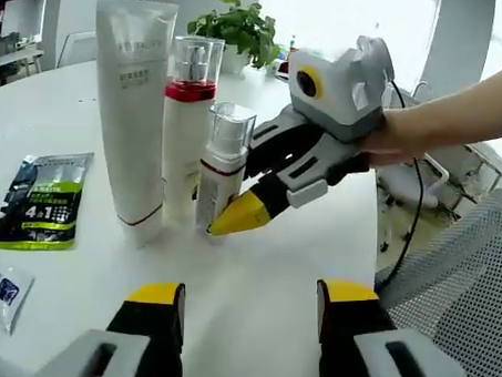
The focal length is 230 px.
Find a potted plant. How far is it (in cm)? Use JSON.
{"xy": [241, 30], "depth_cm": 76.3}
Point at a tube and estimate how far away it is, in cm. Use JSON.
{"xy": [134, 115], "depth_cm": 12.6}
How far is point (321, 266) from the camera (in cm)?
21.3
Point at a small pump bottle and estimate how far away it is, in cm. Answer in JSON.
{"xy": [223, 165], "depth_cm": 15.9}
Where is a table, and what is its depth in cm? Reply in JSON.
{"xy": [258, 254], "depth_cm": 21.2}
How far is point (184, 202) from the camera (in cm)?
21.7
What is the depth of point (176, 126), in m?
0.169
